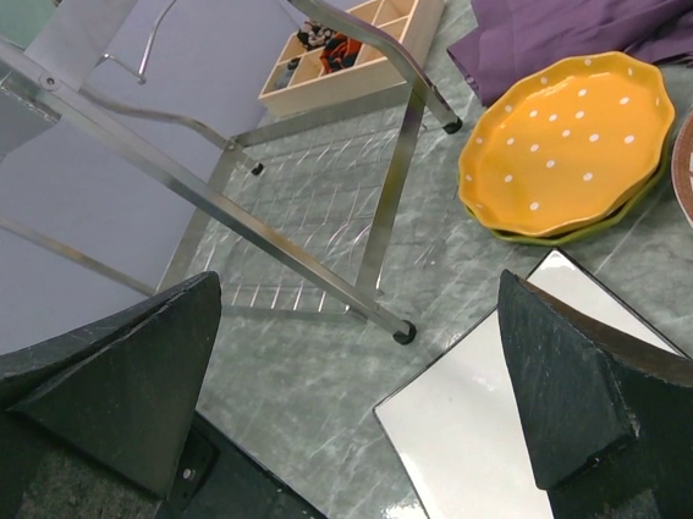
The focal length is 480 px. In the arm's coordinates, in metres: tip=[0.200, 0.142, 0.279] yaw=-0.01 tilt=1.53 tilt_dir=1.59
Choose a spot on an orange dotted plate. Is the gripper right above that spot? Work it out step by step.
Orange dotted plate: at (566, 147)
Where the gripper would land: (608, 444)
Error right in the image ~ 0.037 m (measured parallel to the ground, though from here the point appears left of the landing spot)
Error up in the image ~ 0.242 m
Image right, in the arm's axes = (cos(yaw), sin(yaw)) = (cos(-0.01), sin(-0.01)) = (1.000, -0.010)
Image up, in the arm's axes = (-sin(yaw), cos(yaw)) = (0.010, 1.000)
Move = error right * image right + error up * image up = 0.037 * (1.000, -0.010) + 0.242 * (0.010, 1.000) = (0.039, 0.242) m
Goal = tip + move = (0.200, 0.142) + (0.039, 0.242) = (0.239, 0.384) m
Distance to move = sqrt(0.039**2 + 0.242**2) = 0.245 m
Lined up (within 0.02 m)? 0.245 >= 0.02, so no
